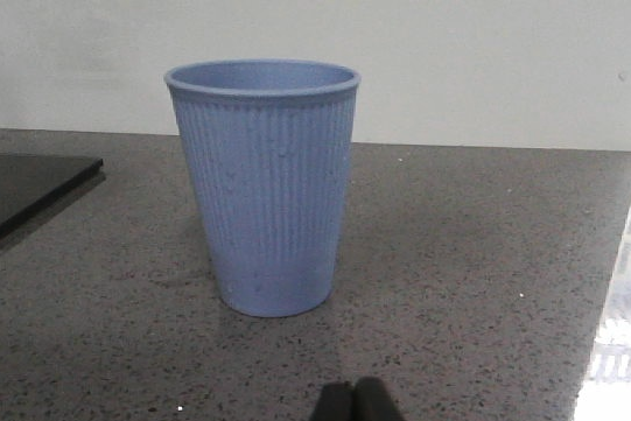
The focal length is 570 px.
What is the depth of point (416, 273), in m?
0.318
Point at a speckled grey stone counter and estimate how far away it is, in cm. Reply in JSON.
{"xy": [482, 338], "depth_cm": 26.2}
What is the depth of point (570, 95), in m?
0.520
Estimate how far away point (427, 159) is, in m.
0.504
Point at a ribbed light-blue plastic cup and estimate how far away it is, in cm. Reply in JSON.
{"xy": [268, 188], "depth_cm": 23.3}
